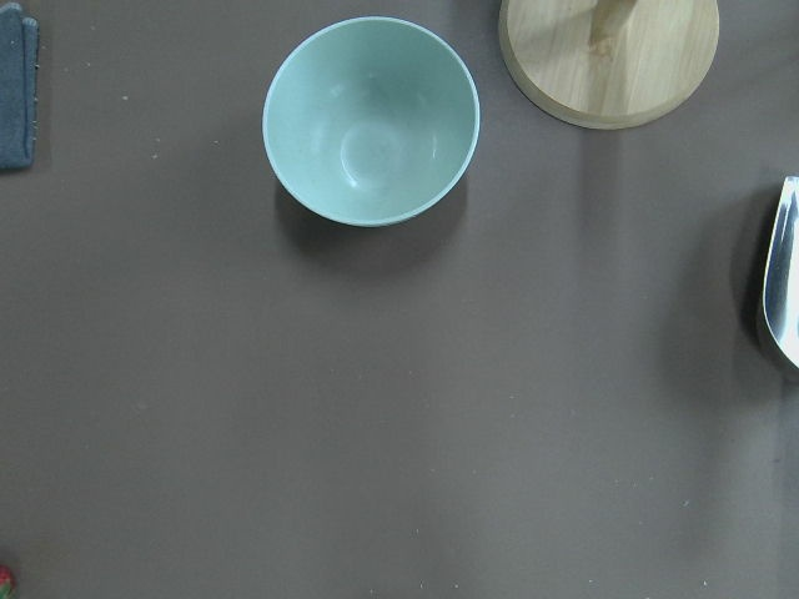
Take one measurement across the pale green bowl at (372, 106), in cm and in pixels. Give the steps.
True size ≈ 13.3 cm
Edges: (295, 196), (446, 45)
Apparent size = √((446 - 295)² + (196 - 45)²) = 214 px
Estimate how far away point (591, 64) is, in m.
0.397
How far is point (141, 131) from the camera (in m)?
0.427
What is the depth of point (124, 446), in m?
0.399
